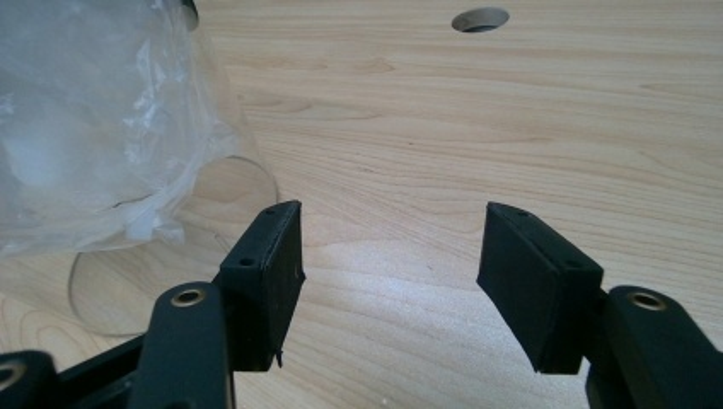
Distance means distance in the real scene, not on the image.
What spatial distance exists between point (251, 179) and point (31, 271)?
0.158 metres

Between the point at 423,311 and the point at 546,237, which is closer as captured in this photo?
the point at 546,237

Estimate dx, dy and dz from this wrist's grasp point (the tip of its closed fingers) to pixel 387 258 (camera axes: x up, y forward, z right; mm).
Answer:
(-21, 77, 5)

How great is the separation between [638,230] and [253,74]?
33.8cm

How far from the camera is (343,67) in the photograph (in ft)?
1.091

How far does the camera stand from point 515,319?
0.271ft

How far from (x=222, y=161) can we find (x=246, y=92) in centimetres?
9.7

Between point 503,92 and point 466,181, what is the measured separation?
0.287 feet

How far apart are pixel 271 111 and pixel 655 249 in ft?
0.889

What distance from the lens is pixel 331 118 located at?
0.284 m

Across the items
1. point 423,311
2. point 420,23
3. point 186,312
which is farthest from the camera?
point 420,23

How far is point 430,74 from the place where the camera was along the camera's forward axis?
0.959 feet

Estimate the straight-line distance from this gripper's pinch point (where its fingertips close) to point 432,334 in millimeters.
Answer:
71

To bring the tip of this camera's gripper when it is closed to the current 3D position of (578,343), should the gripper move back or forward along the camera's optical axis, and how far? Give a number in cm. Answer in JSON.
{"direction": "back", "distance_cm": 4.1}

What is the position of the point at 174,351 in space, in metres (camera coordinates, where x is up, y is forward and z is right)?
(-0.022, 0.054, -0.027)

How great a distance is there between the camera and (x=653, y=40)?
0.839 feet

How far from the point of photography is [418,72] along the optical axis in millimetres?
298

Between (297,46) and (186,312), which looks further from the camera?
(297,46)

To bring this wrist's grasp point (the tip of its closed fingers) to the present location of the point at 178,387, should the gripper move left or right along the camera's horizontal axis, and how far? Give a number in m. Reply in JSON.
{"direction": "left", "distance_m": 0.033}

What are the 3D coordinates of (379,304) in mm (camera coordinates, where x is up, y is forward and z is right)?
(-47, 174, 9)

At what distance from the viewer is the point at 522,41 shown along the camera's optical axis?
293 millimetres

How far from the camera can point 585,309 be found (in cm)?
6.9

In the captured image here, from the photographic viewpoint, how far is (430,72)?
29.4cm

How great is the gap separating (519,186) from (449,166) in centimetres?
4.1

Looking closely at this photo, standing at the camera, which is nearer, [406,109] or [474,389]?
[474,389]

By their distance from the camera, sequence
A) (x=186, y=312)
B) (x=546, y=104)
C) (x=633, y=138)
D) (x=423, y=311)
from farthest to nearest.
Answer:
(x=546, y=104)
(x=633, y=138)
(x=423, y=311)
(x=186, y=312)

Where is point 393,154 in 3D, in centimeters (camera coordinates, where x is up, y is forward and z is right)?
(3.2, 24.0, 2.1)
